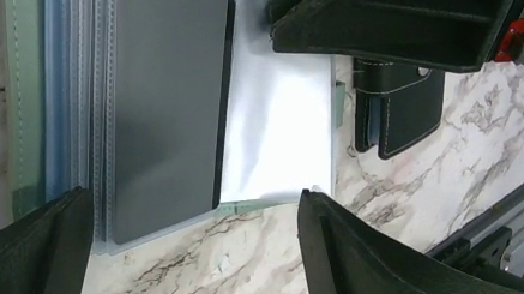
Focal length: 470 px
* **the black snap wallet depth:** 25.9 cm
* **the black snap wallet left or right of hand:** right
